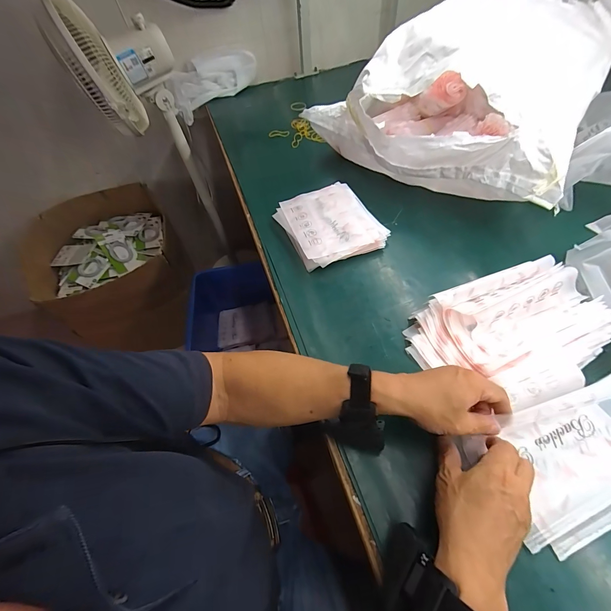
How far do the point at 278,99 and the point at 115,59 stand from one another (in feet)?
1.706

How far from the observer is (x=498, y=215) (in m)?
0.624

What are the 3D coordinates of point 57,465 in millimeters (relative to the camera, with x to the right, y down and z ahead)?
(-156, 100, 193)

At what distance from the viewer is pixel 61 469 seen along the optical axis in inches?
7.62

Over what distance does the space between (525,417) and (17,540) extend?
0.436 m

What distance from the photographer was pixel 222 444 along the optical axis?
550mm

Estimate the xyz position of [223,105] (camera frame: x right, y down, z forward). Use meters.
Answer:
(-0.282, -0.685, 1.054)

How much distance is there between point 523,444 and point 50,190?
1.645 metres

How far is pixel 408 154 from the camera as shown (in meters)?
0.578

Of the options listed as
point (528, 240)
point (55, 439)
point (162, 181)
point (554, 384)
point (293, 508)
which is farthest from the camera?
point (162, 181)

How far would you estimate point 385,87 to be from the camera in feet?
2.014

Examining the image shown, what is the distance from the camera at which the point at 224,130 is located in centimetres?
107.6

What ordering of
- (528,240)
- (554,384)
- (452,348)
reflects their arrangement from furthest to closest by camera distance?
(528,240), (452,348), (554,384)

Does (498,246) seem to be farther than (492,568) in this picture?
Yes

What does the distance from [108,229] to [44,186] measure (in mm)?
279

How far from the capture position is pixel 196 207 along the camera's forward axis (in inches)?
53.40

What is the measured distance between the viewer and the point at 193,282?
42.24 inches

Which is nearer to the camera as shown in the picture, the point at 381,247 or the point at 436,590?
the point at 436,590

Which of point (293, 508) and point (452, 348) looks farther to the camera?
point (293, 508)

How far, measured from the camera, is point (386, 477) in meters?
0.378

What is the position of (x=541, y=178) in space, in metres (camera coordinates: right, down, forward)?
(0.371, -0.200, 0.484)

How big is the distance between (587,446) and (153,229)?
140.5cm

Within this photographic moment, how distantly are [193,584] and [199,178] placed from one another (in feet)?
4.246
